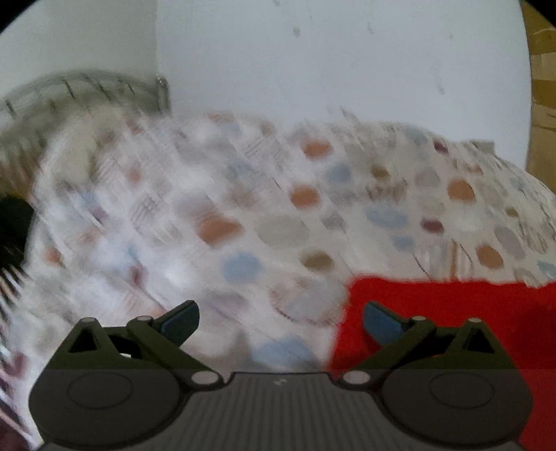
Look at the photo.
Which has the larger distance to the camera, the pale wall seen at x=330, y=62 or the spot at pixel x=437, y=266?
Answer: pale wall seen at x=330, y=62
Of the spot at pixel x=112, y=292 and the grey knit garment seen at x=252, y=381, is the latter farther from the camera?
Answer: no grey knit garment visible
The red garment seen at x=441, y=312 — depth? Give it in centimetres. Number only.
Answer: 19.3
